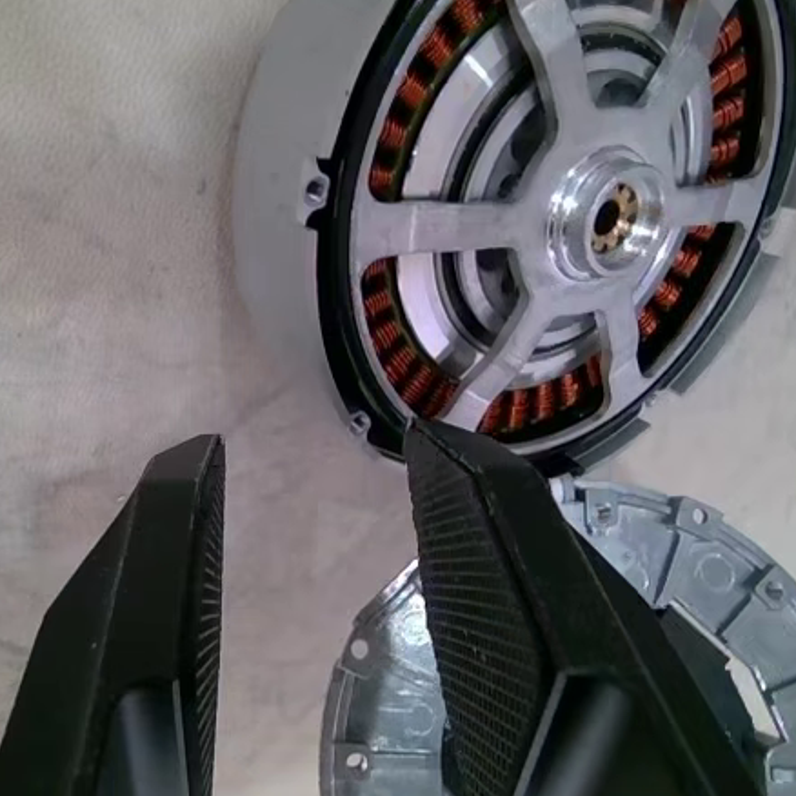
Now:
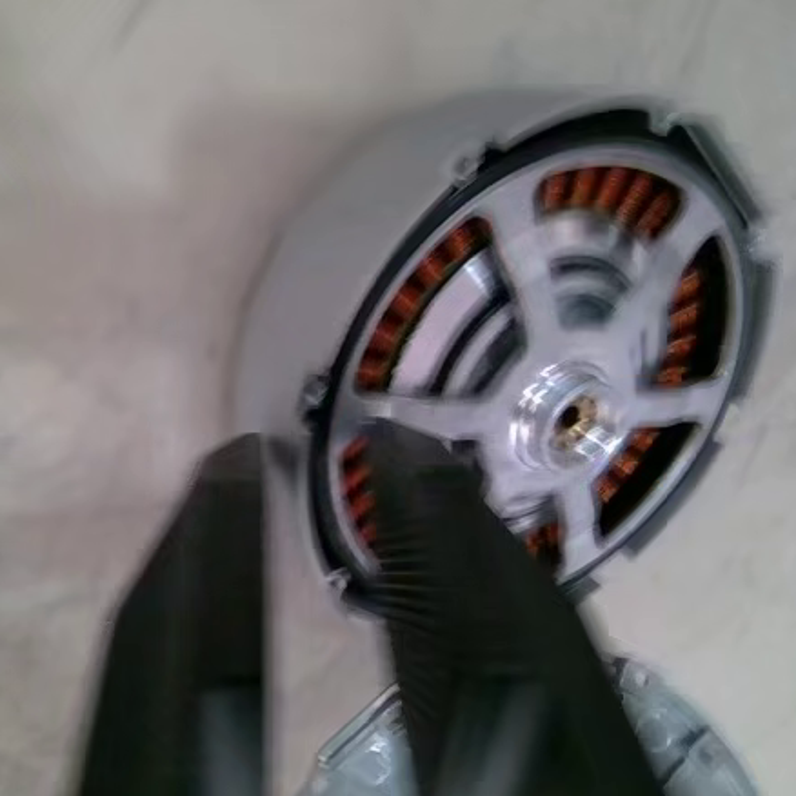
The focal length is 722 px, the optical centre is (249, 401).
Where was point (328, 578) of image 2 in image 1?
[350, 418]
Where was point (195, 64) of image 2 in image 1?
out of view
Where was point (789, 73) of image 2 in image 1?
out of view
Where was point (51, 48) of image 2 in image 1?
out of view
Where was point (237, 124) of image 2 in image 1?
out of view
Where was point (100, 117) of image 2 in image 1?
out of view
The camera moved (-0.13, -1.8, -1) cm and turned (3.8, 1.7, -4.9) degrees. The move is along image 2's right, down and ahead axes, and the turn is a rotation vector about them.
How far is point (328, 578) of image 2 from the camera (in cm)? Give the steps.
Same point in image 1: (350, 418)
Lens distortion: small
Corrected for the turn = (350, 418) rotated by (-3.8, -1.7, 4.9) degrees = (325, 474)
Parallax in y = 474 - 578 = -104 px
Pixels from centre = 474 - 401 = 73 px
Depth = (focal length * move down - pixels from centre * move ahead) / parallax = (722 * (-1.8) - 73 * (-1)) / (-104) = (-1299.6 - (-73)) / (-104) = -1226.6 / (-104) = 11.8 cm
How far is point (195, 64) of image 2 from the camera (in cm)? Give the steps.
Same point in image 1: out of view, so can't triangulate
Depth ~ 10.0 cm
